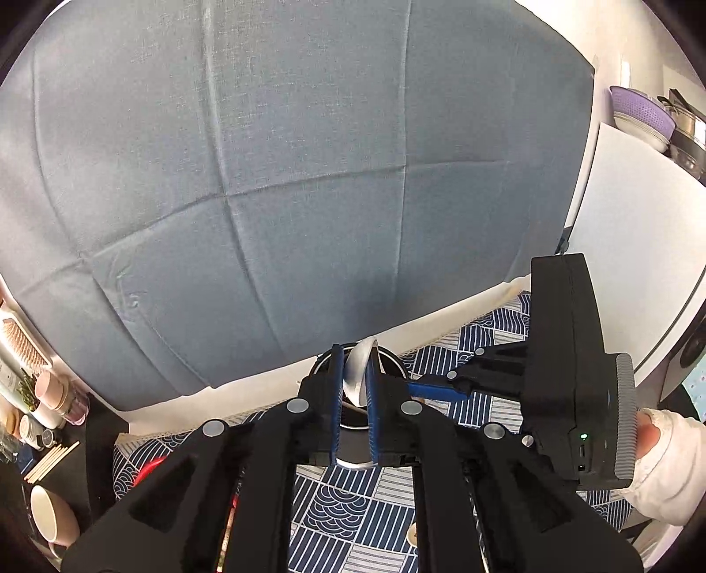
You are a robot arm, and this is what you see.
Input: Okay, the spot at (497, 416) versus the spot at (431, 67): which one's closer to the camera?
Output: the spot at (431, 67)
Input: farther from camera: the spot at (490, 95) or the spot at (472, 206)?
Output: the spot at (472, 206)
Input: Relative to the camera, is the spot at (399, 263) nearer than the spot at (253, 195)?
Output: no
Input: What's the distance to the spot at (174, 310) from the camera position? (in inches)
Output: around 11.2 in
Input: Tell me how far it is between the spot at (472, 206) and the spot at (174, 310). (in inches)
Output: around 17.8 in
